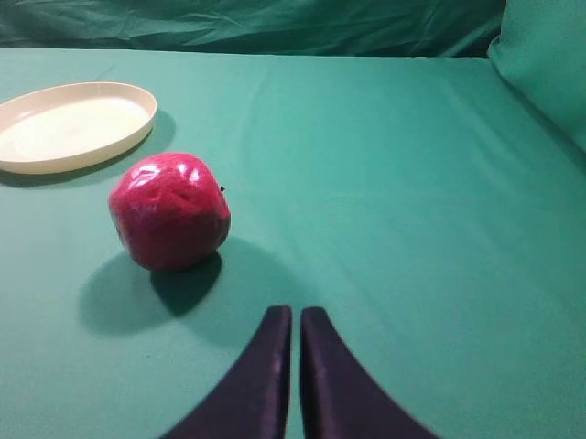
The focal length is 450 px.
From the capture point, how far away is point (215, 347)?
0.900 ft

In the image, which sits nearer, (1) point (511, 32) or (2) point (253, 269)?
(2) point (253, 269)

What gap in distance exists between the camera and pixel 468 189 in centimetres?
39.1

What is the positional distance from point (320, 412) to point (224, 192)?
1.112 feet

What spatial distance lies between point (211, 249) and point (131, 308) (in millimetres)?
65

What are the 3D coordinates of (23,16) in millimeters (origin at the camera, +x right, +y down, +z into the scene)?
(-435, -317, 738)

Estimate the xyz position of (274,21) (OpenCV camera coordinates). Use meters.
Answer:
(-0.027, -0.289, 0.687)

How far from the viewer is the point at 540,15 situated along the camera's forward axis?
1.651 feet

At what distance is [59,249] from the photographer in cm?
35.0

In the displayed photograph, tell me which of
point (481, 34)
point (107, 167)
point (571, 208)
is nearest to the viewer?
point (571, 208)

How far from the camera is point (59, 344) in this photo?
281 millimetres

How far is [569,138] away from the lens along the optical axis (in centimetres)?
45.3

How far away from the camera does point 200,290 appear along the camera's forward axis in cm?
31.1

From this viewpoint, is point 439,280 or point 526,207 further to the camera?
point 526,207

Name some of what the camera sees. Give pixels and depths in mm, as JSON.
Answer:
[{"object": "apple", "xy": [169, 210], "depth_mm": 275}, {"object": "plate", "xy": [74, 124], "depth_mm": 507}]

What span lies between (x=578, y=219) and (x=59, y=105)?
21.68 inches

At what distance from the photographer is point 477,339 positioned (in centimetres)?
27.3

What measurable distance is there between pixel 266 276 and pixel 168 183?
0.095 metres
